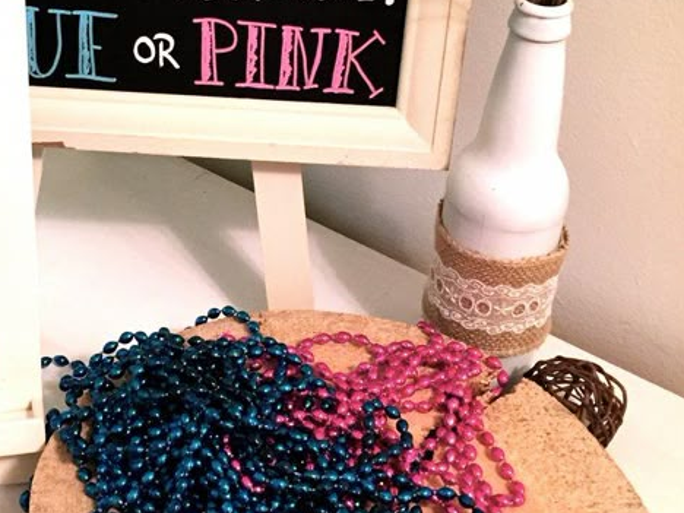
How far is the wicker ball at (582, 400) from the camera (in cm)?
76.7
